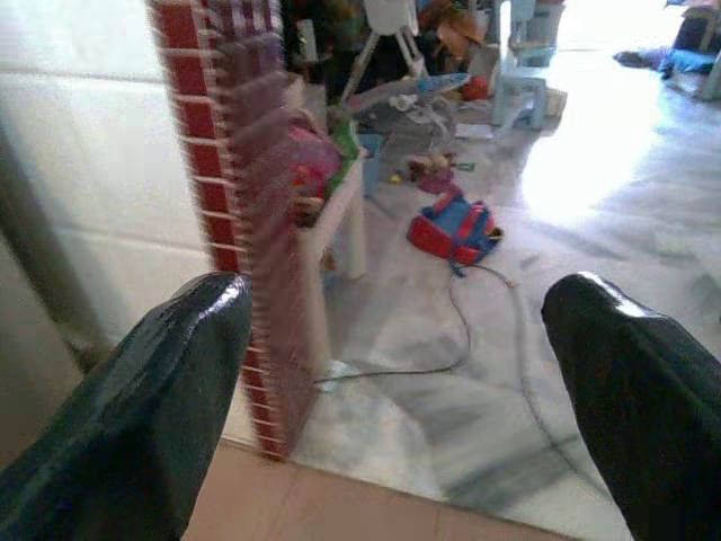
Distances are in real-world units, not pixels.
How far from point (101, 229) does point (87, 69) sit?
249 mm

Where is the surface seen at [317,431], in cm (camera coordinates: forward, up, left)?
(95.6, -34.9, 8.4)

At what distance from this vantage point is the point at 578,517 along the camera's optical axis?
31.88 inches

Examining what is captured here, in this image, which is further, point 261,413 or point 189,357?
point 261,413

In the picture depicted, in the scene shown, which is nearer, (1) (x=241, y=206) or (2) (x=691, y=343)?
(2) (x=691, y=343)

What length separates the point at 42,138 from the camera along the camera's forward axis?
617 millimetres

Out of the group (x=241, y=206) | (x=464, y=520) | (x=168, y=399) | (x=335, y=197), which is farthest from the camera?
(x=335, y=197)

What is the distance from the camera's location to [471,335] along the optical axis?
116.8 cm

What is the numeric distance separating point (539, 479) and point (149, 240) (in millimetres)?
812

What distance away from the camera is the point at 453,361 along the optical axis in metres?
1.097

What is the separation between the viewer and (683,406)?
61 millimetres

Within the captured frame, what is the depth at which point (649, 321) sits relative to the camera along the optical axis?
7.4 cm

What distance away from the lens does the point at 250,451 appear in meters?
0.927

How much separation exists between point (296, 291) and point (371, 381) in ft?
1.139

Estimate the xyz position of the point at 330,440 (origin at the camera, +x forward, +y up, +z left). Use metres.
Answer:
(0.936, -0.360, 0.054)

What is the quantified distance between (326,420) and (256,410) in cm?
19.2

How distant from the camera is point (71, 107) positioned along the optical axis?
22.47 inches

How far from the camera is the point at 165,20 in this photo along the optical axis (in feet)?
1.543

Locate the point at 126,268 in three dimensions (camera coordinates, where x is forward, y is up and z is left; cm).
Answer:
(73.1, -0.6, 36.9)

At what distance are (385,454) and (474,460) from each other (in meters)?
0.175

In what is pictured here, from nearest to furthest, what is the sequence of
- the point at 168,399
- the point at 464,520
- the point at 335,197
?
the point at 168,399
the point at 464,520
the point at 335,197

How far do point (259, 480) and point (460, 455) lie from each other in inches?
15.53

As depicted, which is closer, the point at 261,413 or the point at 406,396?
the point at 261,413
